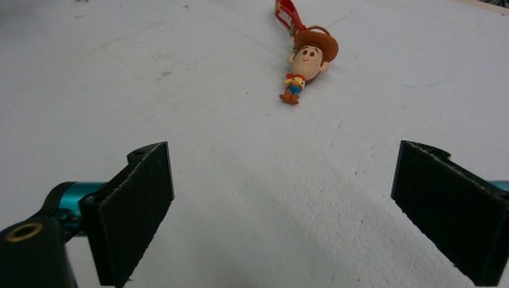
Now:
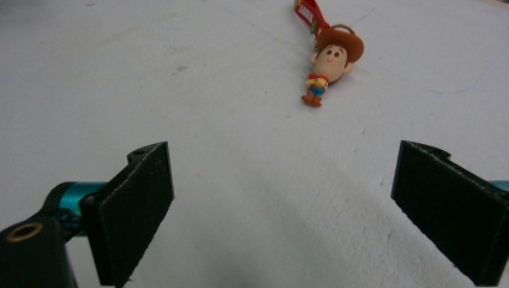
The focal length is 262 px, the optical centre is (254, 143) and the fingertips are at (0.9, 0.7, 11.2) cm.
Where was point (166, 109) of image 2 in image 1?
[151, 113]
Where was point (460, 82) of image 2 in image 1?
[432, 76]
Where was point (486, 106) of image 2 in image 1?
[456, 97]
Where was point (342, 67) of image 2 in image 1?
[318, 66]
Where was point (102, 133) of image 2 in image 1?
[93, 137]
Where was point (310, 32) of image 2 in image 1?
[290, 35]
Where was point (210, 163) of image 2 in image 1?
[193, 161]
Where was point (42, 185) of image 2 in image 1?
[37, 186]
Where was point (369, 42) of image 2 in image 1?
[345, 42]
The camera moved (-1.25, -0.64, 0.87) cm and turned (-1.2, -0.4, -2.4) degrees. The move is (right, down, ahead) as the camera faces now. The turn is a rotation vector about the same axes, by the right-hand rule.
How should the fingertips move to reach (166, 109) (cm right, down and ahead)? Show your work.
In image 1: (151, 113)
Lens distortion: small
Without the rotation = (151, 113) rotated by (1.2, 0.4, 2.4) degrees = (154, 103)
Shift in x = 154 − 166 = -12 px
Pixels from centre = 154 − 254 = -100 px
Depth = (focal length × move right − pixels from centre × move ahead) ÷ shift = (262 × (-1.25) − (-100) × 0.87) ÷ (-12) = (-327.5 − (-87)) ÷ (-12) = -240.5 ÷ (-12) = 20.0 cm
Right of the camera = (x − centre x) × depth ÷ focal length = (166 − 254) × 20.0 ÷ 262 = -6.7 cm
Down from the camera = (y − centre y) × depth ÷ focal length = (109 − 143) × 20.0 ÷ 262 = -2.6 cm
Offset = (right, down, depth) − fingertips = (-6.7, -2.6, 20.0) − (0.9, 0.7, 11.2) = (-7.6, -3.3, 8.8) cm
Is that point where the fingertips would close? no
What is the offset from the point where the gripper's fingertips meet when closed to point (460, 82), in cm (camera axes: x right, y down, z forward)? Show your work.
In image 1: (432, 76)
Lens distortion: small
Without the rotation = (432, 76) rotated by (1.2, 0.4, 2.4) degrees = (438, 77)
Shift in x = 438 − 460 = -22 px
Pixels from centre = 438 − 254 = 184 px
Depth = (focal length × move right − pixels from centre × move ahead) ÷ shift = (262 × (-1.25) − 184 × 0.87) ÷ (-22) = (-327.5 − 160.08) ÷ (-22) = -487.58 ÷ (-22) = 22.2 cm
Right of the camera ≈ 17.7 cm
Down from the camera ≈ -5.3 cm
Offset = (right, down, depth) − fingertips = (17.7, -5.3, 22.2) − (0.9, 0.7, 11.2) = (16.8, -6.0, 11.0) cm
Is that point where the fingertips would close? no
